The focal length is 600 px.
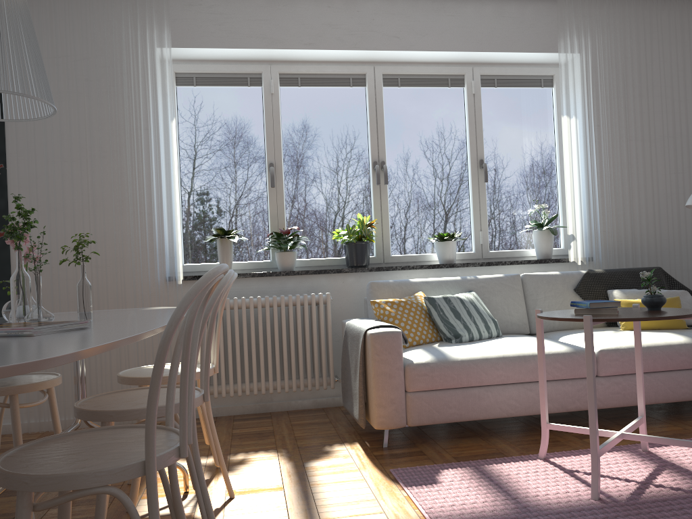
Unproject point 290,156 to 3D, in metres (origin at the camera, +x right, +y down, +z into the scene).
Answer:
(-0.40, -0.82, 4.33)

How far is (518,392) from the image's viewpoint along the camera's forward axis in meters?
3.09

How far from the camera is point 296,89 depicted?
4.34 metres

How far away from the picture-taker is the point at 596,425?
2229 mm

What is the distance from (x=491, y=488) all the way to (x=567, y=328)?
186 centimetres

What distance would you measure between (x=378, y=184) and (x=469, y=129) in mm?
852

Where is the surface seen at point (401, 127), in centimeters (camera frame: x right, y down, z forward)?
(41, -106, 447)

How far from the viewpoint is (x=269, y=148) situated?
4266mm

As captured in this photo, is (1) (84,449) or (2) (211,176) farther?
(2) (211,176)

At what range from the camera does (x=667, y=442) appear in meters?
2.37

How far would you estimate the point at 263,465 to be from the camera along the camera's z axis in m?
2.85

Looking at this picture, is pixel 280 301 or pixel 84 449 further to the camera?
pixel 280 301

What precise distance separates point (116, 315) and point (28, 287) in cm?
38

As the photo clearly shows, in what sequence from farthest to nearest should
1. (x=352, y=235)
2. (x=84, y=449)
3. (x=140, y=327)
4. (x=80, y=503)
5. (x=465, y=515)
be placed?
(x=352, y=235), (x=80, y=503), (x=465, y=515), (x=140, y=327), (x=84, y=449)

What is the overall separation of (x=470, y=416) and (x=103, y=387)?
228 cm

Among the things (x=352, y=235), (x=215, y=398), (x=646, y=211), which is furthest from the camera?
(x=646, y=211)

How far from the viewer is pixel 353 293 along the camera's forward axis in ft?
13.5

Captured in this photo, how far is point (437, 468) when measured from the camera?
2.64 m

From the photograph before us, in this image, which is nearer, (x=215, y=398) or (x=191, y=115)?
(x=215, y=398)

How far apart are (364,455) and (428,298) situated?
106cm

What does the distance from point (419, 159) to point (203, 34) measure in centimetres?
174

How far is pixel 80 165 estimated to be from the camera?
3801 millimetres

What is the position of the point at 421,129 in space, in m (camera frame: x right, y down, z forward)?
(0.56, -1.05, 4.49)
